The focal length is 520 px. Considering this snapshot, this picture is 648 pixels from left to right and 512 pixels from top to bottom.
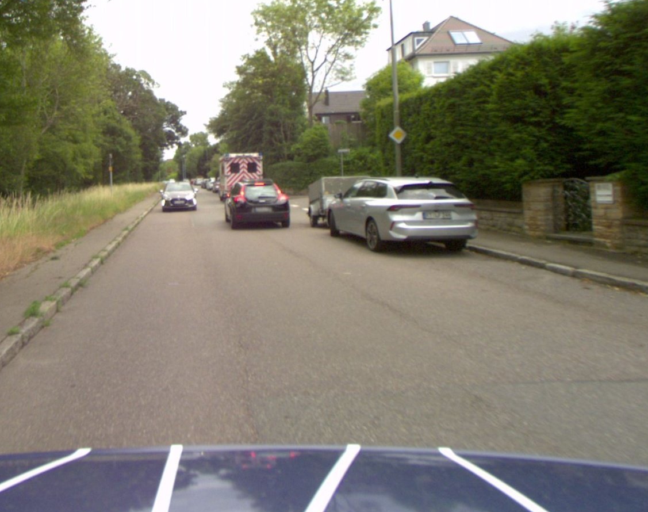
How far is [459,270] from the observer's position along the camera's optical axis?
33.0 feet

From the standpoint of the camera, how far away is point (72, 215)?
57.5ft

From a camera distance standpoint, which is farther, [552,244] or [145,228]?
[145,228]

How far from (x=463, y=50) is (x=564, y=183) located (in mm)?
30448

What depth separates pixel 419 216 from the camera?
10.2 metres

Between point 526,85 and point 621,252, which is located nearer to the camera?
point 621,252

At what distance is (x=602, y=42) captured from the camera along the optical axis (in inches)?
383

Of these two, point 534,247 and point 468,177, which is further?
point 468,177

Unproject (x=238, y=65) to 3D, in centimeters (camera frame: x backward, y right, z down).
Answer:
(-4286, -720, -1607)

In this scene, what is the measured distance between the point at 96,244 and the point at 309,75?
3329 centimetres

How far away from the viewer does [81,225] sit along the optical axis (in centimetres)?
1471

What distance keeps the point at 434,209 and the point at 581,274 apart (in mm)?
2316

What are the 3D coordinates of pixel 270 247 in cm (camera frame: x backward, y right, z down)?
(-1255, -133, -20)

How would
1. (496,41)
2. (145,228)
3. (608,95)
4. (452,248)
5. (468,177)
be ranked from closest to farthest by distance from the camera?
(608,95) < (452,248) < (468,177) < (145,228) < (496,41)

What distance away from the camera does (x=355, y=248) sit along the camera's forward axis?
12.3 meters

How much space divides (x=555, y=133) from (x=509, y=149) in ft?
2.73

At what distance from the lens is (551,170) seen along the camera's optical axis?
11.7m

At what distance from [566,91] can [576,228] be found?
2.64 meters

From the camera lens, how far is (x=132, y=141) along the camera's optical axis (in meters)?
45.3

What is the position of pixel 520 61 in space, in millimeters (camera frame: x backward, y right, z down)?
(-11513, 3745, -3925)

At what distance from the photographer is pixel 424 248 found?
1268 cm

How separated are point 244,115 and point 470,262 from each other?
36135 mm

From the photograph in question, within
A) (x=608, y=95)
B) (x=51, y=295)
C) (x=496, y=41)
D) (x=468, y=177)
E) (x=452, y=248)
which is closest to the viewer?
(x=51, y=295)
